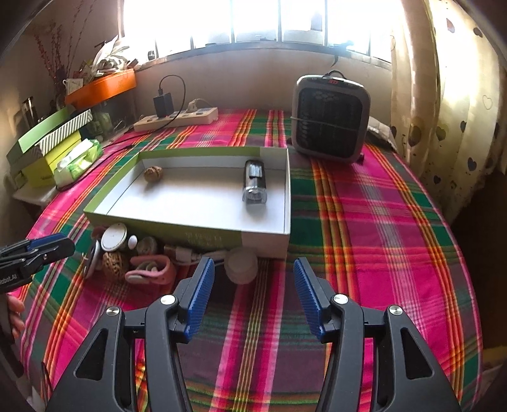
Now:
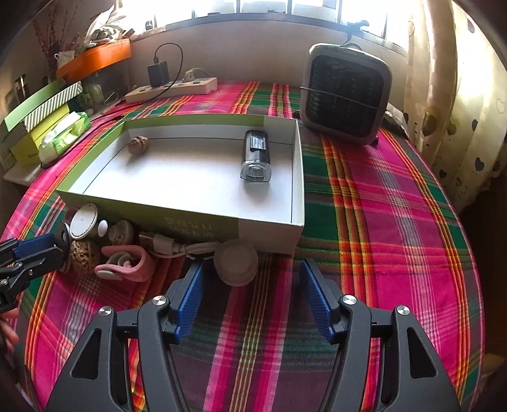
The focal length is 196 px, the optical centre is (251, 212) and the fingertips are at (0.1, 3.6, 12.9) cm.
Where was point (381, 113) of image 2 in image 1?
[362, 134]
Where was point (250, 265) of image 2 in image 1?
[252, 267]
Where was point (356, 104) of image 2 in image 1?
[340, 129]
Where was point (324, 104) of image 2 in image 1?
[312, 132]
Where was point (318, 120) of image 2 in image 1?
[308, 146]
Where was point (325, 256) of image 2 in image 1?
[312, 259]
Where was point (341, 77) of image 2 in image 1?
[325, 105]
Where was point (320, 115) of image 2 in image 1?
[309, 142]
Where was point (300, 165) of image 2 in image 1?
[289, 188]
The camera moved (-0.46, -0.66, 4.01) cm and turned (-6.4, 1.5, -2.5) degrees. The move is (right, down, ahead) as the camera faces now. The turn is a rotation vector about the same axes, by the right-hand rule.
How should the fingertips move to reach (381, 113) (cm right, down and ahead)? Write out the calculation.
Same point in image 1: (362, 134)
Lens distortion: too large to triangulate
Depth: about 18.1 cm
Right of the camera: about 16.1 cm
Down from the camera: about -12.4 cm
Offset = (right, down, depth) - fingertips = (16.1, -12.4, 18.1) - (0.1, 3.6, 12.9) = (16.0, -16.0, 5.2) cm
Between the fingers? no
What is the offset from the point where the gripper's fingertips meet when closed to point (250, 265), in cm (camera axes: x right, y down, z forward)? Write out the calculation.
Same point in image 1: (252, 267)
Lens distortion: small
With the camera's turn undone = (252, 267) rotated by (6.4, -1.5, 2.5) degrees = (245, 244)
Disparity in y = 244 - 265 = -21 px
Pixels from centre = 244 - 212 = 32 px
Depth = (focal length * move down - pixels from centre * move ahead) / disparity = (196 * (-0.66) - 32 * 4.01) / (-21) = (-129.36 - 128.32) / (-21) = -257.68 / (-21) = 12.3 cm
Right of the camera = (x - centre x) * depth / focal length = (250 - 251) * 12.3 / 196 = -0.1 cm
Down from the camera = (y - centre y) * depth / focal length = (265 - 212) * 12.3 / 196 = 3.3 cm
Offset = (right, down, depth) - fingertips = (-0.1, 3.3, 12.3) - (0.1, 3.6, 12.9) = (-0.2, -0.3, -0.6) cm
Between the fingers? yes
